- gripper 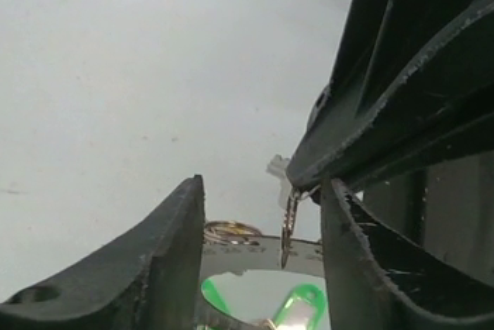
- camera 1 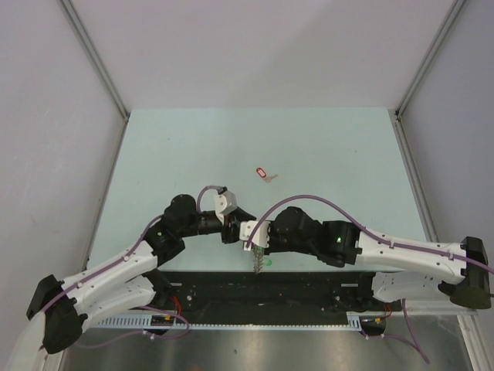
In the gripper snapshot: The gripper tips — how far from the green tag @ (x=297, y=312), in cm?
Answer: 20.5 cm
